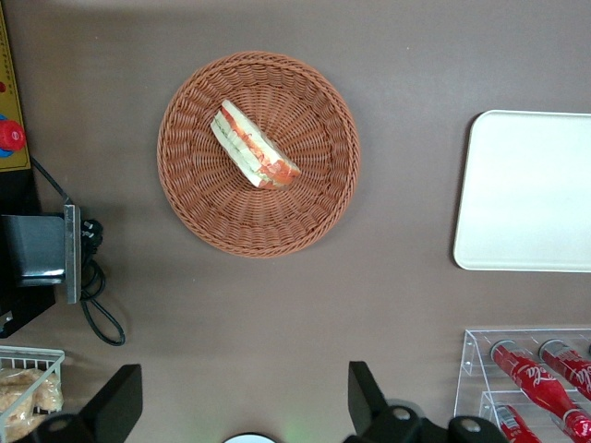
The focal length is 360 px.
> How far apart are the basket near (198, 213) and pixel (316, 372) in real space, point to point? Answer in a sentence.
The basket near (198, 213) and pixel (316, 372) sit about 36.6 cm from each other.
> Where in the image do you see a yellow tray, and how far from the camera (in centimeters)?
I don't see the yellow tray anywhere in the frame.
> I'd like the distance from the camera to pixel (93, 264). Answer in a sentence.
Pixel (93, 264) sits 59.5 cm from the camera.
